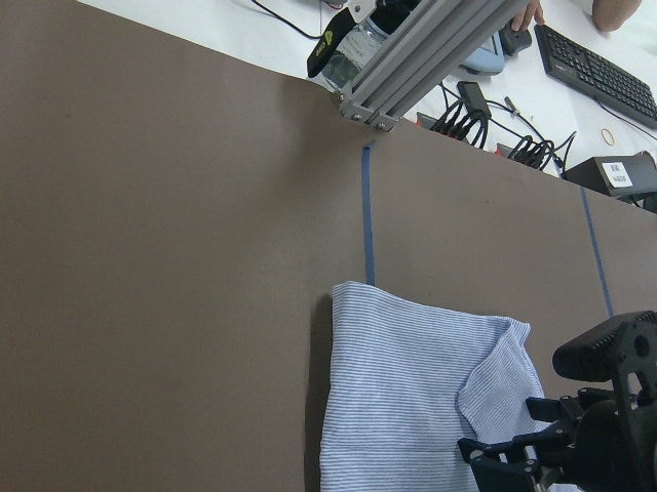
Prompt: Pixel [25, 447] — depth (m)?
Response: 0.286 m

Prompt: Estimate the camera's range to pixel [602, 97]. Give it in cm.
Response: 111.4 cm

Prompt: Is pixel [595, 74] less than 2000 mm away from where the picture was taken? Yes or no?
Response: yes

